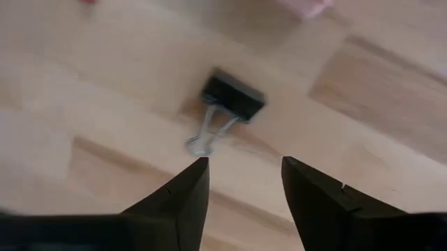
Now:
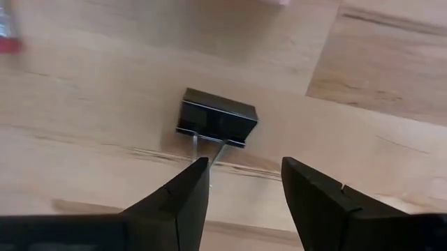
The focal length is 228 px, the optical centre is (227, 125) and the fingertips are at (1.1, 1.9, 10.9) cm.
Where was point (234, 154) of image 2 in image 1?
[237, 128]
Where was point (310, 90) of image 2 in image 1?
[311, 92]
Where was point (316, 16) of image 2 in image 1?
[328, 34]
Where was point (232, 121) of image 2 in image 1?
[244, 101]
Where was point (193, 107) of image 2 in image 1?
[218, 83]
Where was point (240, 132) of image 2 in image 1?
[248, 112]
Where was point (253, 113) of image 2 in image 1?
[261, 99]
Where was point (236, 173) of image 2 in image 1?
[235, 146]
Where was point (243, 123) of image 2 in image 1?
[252, 104]
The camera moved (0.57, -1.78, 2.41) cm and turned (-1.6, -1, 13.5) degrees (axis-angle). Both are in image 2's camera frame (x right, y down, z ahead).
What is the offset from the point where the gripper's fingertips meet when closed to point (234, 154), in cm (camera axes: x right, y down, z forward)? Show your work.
Match in image 1: (237, 128)
Lens distortion: small
With the camera's turn undone = (237, 128) rotated by (1.6, 1, -13.5) degrees = (241, 119)
Shift in y = 119 - 154 = -35 px
Pixels from centre = 119 - 125 = -6 px
Depth = (focal length * move down - pixels from centre * move ahead) / shift = (228 * (-1.78) - (-6) * 2.41) / (-35) = (-405.84 - (-14.46)) / (-35) = -391.38 / (-35) = 11.2 cm
Right of the camera = (x - centre x) * depth / focal length = (234 - 227) * 11.2 / 228 = 0.3 cm
Down from the camera = (y - centre y) * depth / focal length = (154 - 125) * 11.2 / 228 = 1.4 cm
From the fingertips = (right, down, depth) - fingertips = (0.3, 1.4, 11.2) - (1.1, 1.9, 10.9) = (-0.8, -0.5, 0.3) cm
Between the fingers? yes
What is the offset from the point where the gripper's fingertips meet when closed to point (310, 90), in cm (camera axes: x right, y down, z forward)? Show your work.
Match in image 1: (311, 92)
Lens distortion: small
With the camera's turn undone = (311, 92) rotated by (1.6, 1, -13.5) degrees = (305, 66)
Shift in y = 66 - 90 = -24 px
Pixels from centre = 66 - 125 = -59 px
Depth = (focal length * move down - pixels from centre * move ahead) / shift = (228 * (-1.78) - (-59) * 2.41) / (-24) = (-405.84 - (-142.19)) / (-24) = -263.65 / (-24) = 11.0 cm
Right of the camera = (x - centre x) * depth / focal length = (310 - 227) * 11.0 / 228 = 4.0 cm
Down from the camera = (y - centre y) * depth / focal length = (90 - 125) * 11.0 / 228 = -1.7 cm
From the fingertips = (right, down, depth) - fingertips = (4.0, -1.7, 11.0) - (1.1, 1.9, 10.9) = (2.9, -3.6, 0.1) cm
Between the fingers? no
